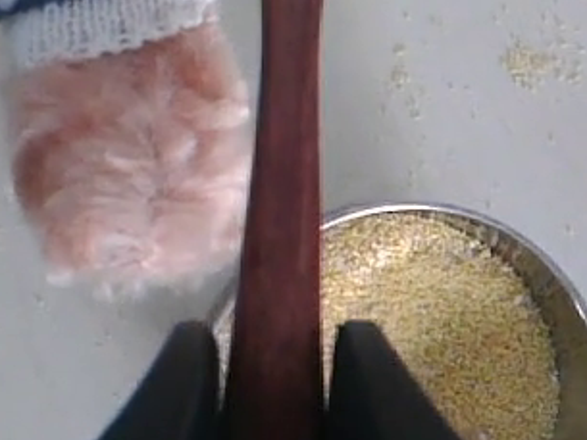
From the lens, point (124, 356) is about 0.338 meters away.
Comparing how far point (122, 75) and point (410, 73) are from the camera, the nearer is point (122, 75).
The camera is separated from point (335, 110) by 0.354 meters.
